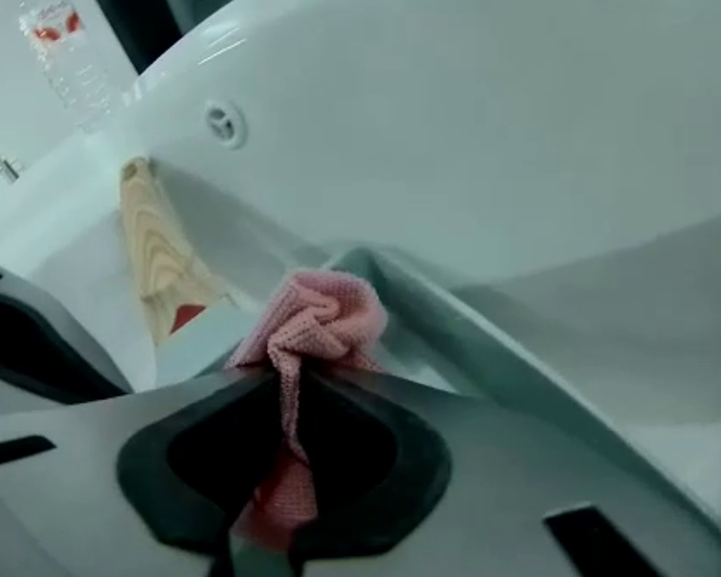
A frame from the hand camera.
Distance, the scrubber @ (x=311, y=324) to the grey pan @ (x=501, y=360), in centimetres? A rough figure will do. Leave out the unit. 7
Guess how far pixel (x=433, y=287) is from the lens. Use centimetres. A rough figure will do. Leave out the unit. 10
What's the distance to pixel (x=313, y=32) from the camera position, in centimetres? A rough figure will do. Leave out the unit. 6
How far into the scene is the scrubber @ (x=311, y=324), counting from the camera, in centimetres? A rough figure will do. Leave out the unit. 11
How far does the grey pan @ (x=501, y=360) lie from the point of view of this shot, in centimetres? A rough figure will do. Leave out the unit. 9
